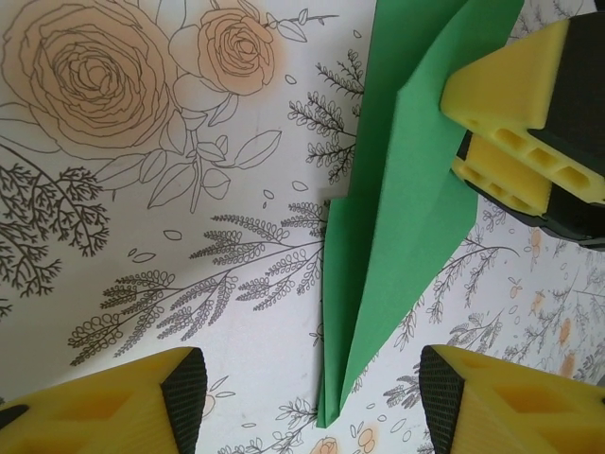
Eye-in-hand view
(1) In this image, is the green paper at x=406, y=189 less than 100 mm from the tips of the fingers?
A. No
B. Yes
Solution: B
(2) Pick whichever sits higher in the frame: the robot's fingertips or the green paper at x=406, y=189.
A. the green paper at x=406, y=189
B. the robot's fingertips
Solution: A
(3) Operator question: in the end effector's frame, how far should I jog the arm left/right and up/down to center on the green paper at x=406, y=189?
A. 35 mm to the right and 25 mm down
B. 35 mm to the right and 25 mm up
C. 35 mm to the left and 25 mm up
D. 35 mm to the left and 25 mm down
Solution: B
